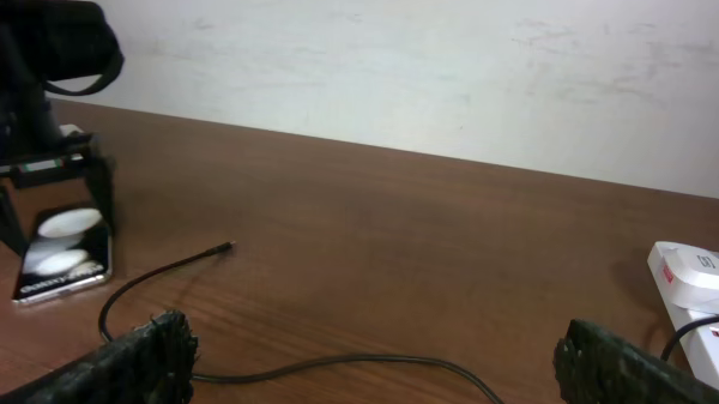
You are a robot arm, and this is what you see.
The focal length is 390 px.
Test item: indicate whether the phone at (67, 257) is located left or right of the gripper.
Left
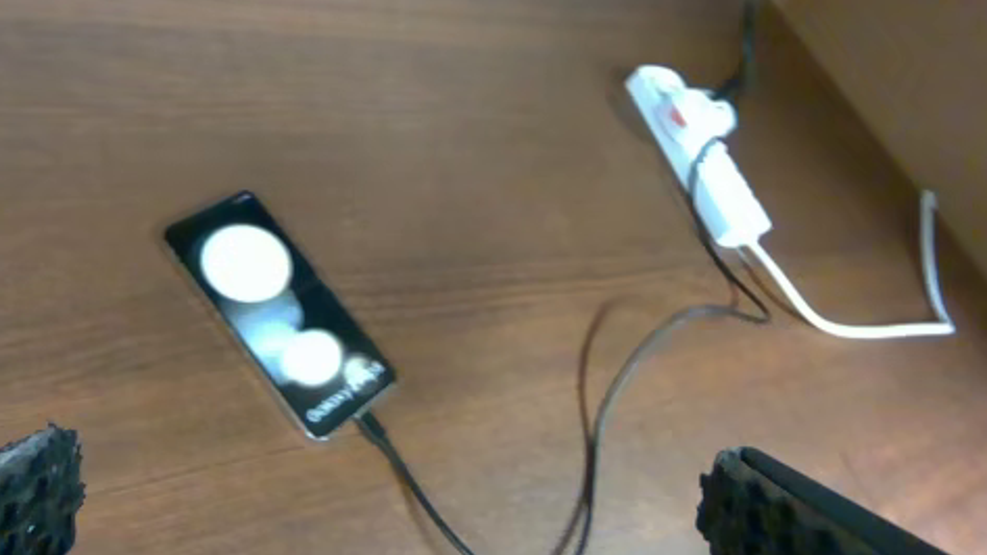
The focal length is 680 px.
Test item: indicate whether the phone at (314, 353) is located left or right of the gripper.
Left
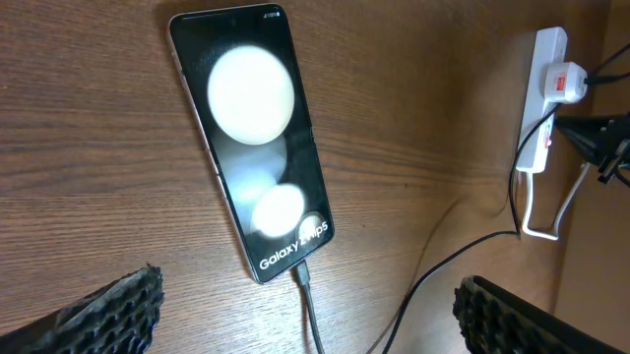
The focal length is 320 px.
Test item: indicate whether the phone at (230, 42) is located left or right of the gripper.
Left
